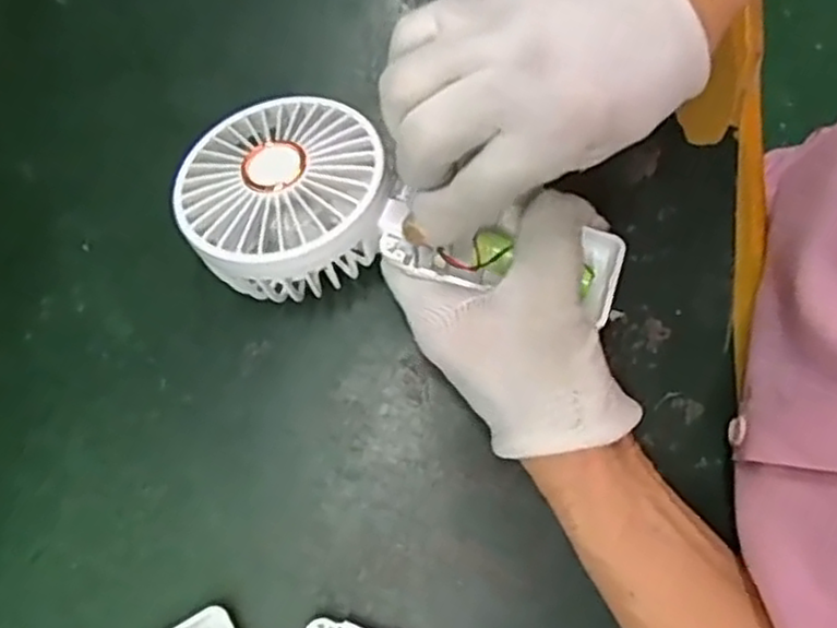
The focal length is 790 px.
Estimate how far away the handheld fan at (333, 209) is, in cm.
32.4
